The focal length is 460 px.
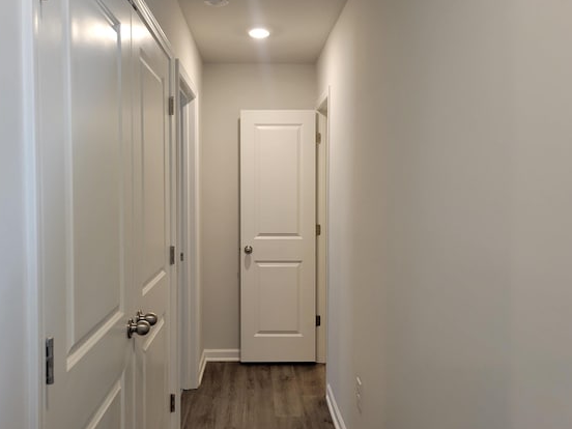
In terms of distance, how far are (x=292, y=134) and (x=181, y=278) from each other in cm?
143

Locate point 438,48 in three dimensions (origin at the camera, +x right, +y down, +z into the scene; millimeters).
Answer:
(413, -450, 1250)

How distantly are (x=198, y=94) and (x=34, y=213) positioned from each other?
8.99 ft

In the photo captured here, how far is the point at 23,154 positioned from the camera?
813 mm

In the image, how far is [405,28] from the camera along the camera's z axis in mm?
1539

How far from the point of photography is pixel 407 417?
153 cm

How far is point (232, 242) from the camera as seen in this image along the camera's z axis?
12.7ft

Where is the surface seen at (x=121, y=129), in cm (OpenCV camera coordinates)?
(-51, -27, 142)

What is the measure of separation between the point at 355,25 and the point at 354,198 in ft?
2.85

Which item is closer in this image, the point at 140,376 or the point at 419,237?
the point at 419,237

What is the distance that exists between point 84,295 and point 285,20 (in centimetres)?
226

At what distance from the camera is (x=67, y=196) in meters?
1.01

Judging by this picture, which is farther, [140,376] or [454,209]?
[140,376]

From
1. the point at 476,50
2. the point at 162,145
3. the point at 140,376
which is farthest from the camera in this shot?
the point at 162,145

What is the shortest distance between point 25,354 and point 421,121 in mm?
1175

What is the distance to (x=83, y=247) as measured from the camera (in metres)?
1.11

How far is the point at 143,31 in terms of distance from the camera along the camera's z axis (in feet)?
5.61

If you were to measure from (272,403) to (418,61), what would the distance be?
246 cm

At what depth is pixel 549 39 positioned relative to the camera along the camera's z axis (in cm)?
78

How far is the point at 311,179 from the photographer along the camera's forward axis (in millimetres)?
3706

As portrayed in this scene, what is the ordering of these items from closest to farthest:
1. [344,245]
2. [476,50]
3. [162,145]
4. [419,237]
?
[476,50]
[419,237]
[162,145]
[344,245]

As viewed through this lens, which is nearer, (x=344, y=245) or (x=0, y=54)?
(x=0, y=54)

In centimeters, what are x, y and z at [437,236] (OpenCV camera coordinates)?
(41, 6, 127)
